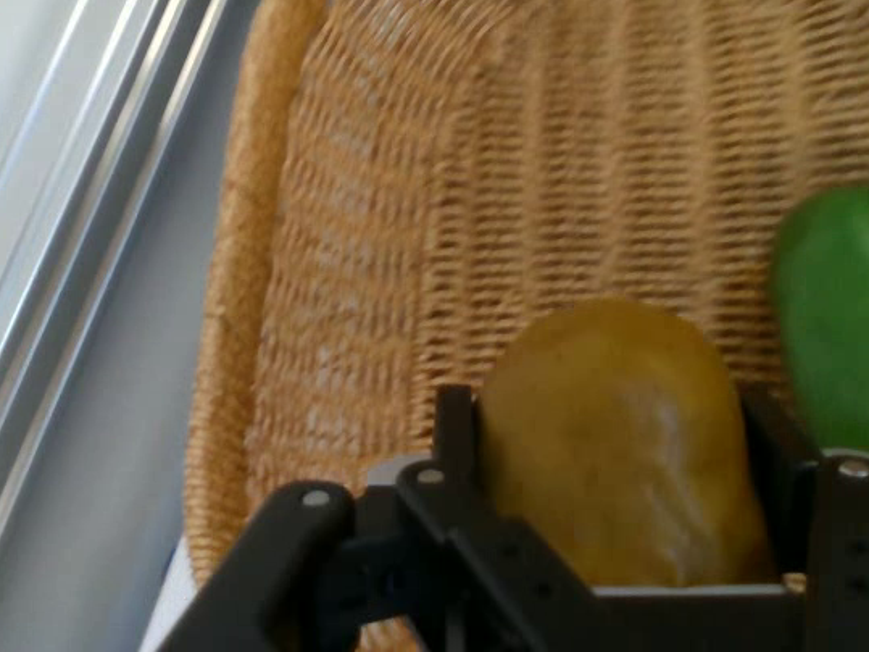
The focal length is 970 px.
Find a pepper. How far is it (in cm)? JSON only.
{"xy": [863, 321], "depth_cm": 24.6}
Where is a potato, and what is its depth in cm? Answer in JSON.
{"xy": [624, 446], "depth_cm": 15.0}
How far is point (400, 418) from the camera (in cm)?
33.4
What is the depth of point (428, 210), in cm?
35.9
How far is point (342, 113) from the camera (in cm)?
35.5
